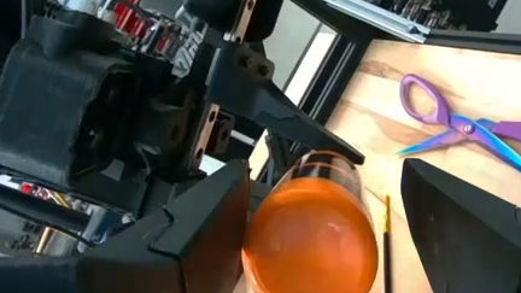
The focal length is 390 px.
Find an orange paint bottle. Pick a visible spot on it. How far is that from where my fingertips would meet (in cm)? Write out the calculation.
Where the fingertips would meet: at (329, 173), depth ~ 11.0 cm
Orange paint bottle: at (312, 238), depth ~ 9.3 cm
Forward = object depth - fingertip depth = 9.3 - 11.0 = -1.7 cm
Right of the fingertips ~ -0.5 cm
Down from the fingertips ~ 1.3 cm
Distance = sqrt(forward**2 + right**2 + down**2) = sqrt((-1.7)**2 + (-0.5)**2 + 1.3**2) = 2.2 cm
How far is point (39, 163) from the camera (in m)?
0.13
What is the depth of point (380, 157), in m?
0.44
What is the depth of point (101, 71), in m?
0.14
